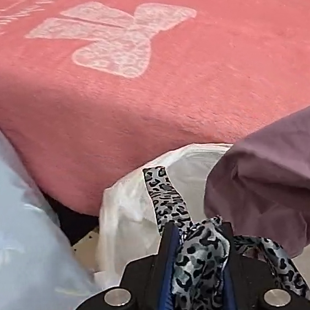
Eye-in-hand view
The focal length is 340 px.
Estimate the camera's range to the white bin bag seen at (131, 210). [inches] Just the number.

12.1

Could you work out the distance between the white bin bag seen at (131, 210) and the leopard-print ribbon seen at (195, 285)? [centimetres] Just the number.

20.9

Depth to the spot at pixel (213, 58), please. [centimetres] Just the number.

46.8

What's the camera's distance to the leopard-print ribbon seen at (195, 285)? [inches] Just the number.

4.0

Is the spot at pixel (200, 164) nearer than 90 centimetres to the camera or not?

Yes

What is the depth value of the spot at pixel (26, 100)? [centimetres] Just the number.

43.7

